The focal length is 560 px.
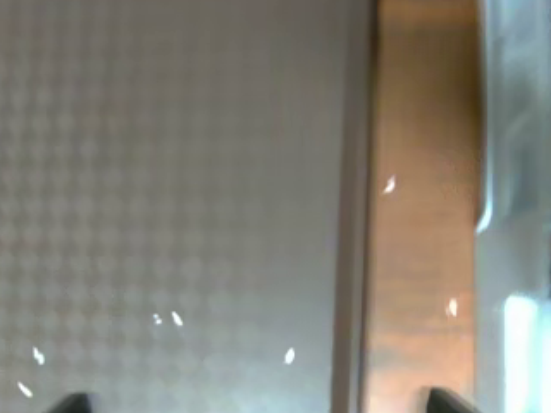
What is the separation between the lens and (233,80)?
13.03 inches

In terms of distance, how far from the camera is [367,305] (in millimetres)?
301

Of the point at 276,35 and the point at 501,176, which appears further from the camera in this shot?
the point at 276,35

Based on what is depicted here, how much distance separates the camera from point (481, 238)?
28.5cm

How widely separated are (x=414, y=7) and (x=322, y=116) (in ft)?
0.260

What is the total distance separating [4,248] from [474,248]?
27.9 centimetres

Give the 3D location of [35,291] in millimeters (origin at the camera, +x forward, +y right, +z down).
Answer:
(336, -147, 52)

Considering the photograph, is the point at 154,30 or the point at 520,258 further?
the point at 154,30

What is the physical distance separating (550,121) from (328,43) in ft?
0.495

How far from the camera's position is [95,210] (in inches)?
13.23

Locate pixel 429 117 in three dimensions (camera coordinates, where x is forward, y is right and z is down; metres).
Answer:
(0.309, 0.084, -0.048)

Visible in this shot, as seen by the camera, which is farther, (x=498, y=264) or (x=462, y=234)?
(x=462, y=234)

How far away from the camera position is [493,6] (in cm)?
26.9

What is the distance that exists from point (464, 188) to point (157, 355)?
19.4cm

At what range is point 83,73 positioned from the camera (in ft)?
1.149

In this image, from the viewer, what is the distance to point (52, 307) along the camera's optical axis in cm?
33.2

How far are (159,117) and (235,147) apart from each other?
0.051 meters

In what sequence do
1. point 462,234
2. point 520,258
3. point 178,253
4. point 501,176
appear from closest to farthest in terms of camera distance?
1. point 520,258
2. point 501,176
3. point 462,234
4. point 178,253

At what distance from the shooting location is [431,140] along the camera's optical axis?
30.8cm

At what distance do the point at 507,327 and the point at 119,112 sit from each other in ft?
0.806

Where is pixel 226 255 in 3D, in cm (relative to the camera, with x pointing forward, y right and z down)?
(31.7, -2.8, 2.8)

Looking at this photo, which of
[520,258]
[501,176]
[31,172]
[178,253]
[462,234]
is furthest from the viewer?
[31,172]

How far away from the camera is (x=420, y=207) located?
30.3 centimetres
